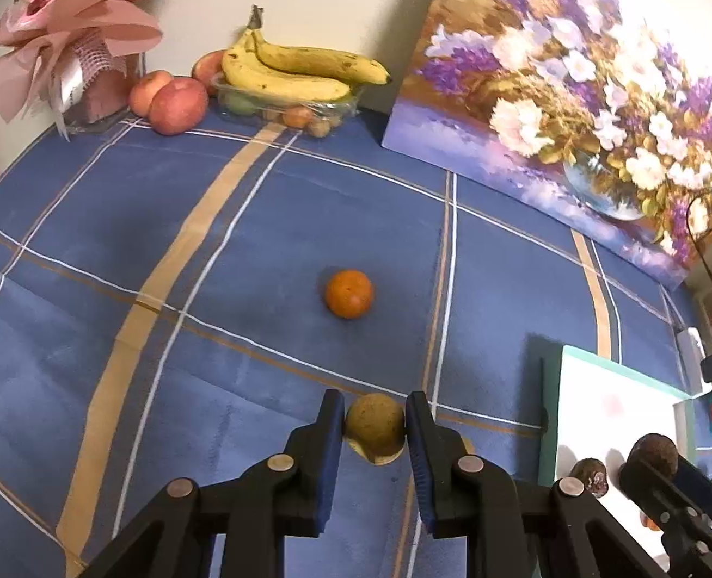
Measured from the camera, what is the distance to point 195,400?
0.198m

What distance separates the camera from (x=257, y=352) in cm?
22.6

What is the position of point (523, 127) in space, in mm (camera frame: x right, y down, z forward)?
(199, -200, 334)

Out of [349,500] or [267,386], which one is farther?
[267,386]

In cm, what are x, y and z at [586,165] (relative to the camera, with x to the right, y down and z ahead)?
(29.7, -16.8, 33.9)

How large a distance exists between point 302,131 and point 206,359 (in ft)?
0.968

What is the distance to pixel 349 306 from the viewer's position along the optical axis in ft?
0.791

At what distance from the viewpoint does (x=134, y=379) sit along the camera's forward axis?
19.3cm

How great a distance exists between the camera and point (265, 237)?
0.915 feet

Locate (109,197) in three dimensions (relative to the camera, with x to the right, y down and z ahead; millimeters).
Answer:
(-257, -100, 270)

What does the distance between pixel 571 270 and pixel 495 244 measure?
0.378ft

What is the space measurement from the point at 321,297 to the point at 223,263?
0.284 ft

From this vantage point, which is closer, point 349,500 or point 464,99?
point 349,500

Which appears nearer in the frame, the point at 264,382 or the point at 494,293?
the point at 264,382

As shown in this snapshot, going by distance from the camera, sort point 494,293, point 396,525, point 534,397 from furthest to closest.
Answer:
point 494,293 → point 534,397 → point 396,525

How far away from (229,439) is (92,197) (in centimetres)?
29.2

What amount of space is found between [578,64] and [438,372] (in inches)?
15.07

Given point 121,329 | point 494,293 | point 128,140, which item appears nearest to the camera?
point 121,329

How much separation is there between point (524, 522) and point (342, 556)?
0.539ft

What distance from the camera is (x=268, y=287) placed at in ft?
0.835

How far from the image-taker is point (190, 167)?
309mm

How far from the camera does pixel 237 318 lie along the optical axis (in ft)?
0.773

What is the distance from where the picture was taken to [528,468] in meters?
0.215
